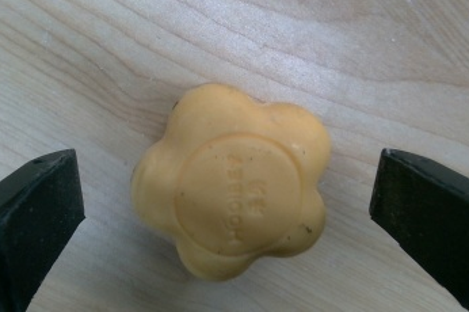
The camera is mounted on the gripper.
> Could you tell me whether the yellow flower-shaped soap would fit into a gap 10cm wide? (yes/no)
yes
